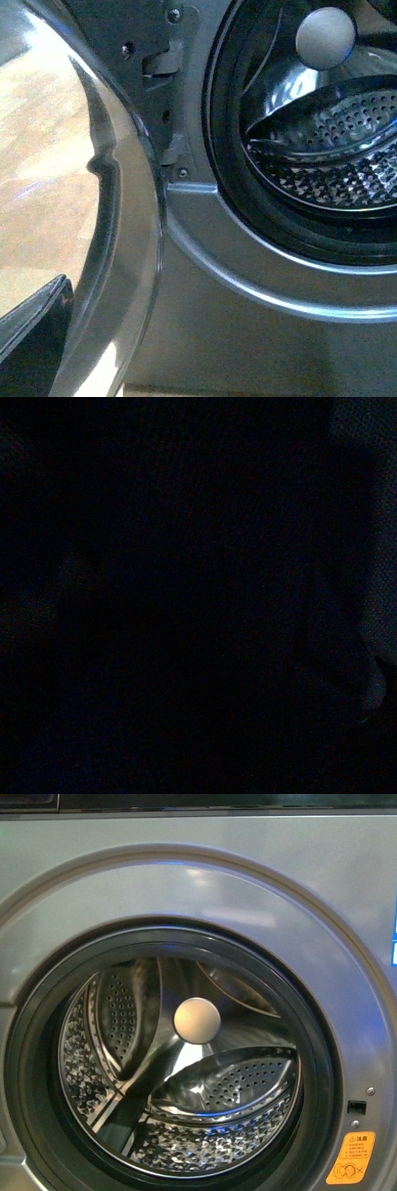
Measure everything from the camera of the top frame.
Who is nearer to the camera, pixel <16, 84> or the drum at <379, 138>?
pixel <16, 84>

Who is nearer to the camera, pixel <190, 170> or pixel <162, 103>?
pixel <162, 103>

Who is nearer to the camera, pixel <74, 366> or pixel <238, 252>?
pixel <74, 366>

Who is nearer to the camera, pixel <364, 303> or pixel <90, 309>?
pixel <90, 309>

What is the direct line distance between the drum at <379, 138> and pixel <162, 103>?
56.4cm

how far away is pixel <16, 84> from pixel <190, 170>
24.5cm

